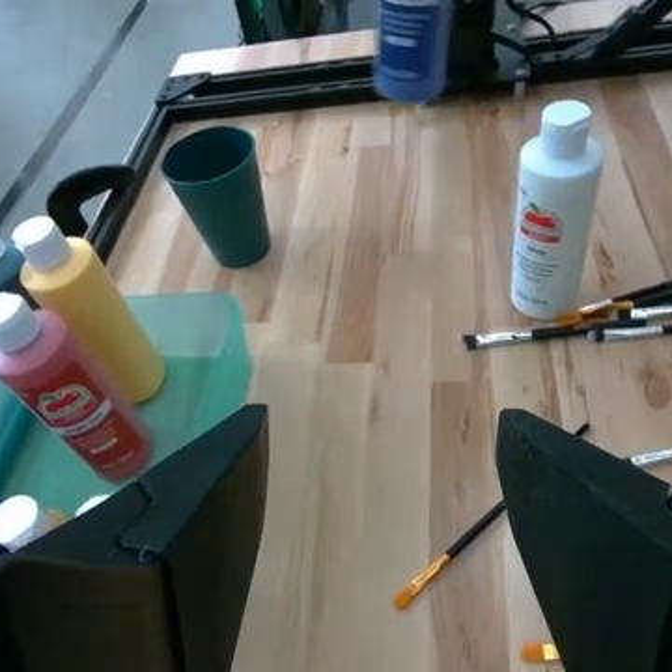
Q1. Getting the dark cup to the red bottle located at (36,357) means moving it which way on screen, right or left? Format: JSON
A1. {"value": "left"}

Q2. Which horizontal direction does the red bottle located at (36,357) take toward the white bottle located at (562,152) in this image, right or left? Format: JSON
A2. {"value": "right"}

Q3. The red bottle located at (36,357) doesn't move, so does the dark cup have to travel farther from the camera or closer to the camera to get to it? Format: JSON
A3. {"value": "closer"}

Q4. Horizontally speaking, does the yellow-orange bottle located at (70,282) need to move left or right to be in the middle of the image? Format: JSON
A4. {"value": "right"}

